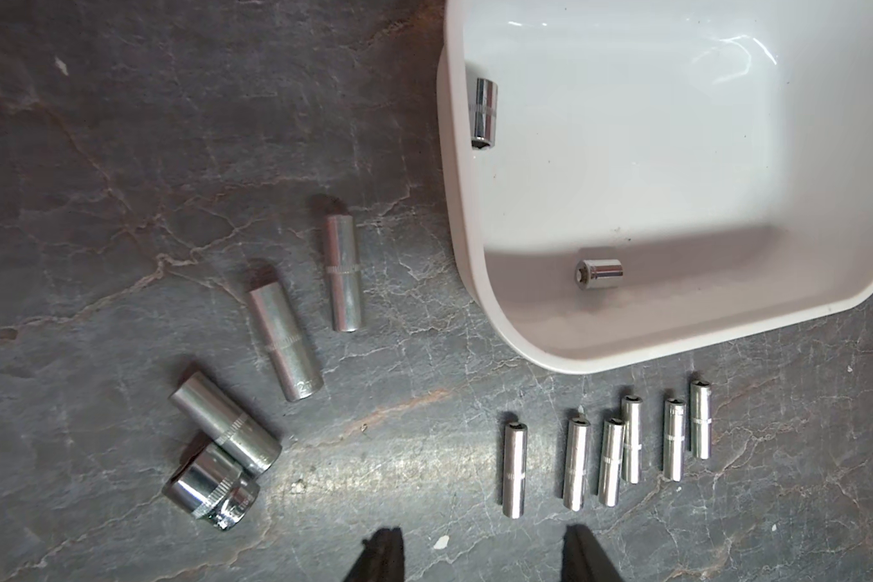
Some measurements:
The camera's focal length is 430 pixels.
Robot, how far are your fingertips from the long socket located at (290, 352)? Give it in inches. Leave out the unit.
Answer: 4.9
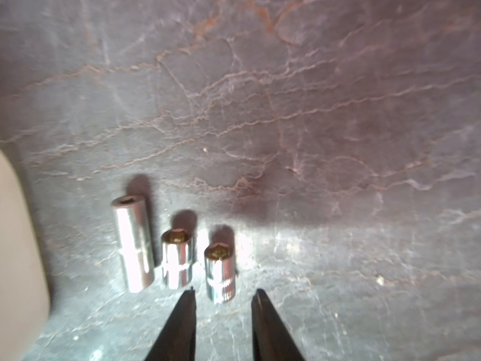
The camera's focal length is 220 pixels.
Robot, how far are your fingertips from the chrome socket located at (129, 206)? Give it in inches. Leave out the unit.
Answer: 2.4
